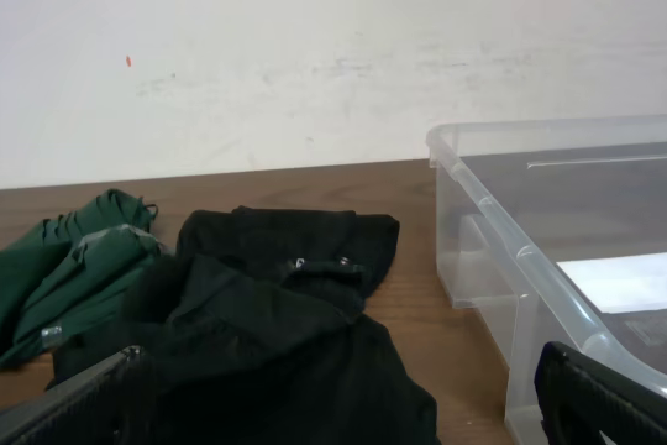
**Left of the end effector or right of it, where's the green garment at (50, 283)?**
left

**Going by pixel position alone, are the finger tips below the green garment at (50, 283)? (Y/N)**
Y

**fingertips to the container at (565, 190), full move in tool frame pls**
right 21.6 cm, down 6.6 cm and forward 28.2 cm

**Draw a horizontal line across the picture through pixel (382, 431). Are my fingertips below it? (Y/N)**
N

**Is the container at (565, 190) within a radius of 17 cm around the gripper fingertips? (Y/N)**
N

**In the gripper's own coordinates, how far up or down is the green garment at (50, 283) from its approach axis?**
down 10.8 cm

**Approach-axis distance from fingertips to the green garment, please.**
18.8 cm

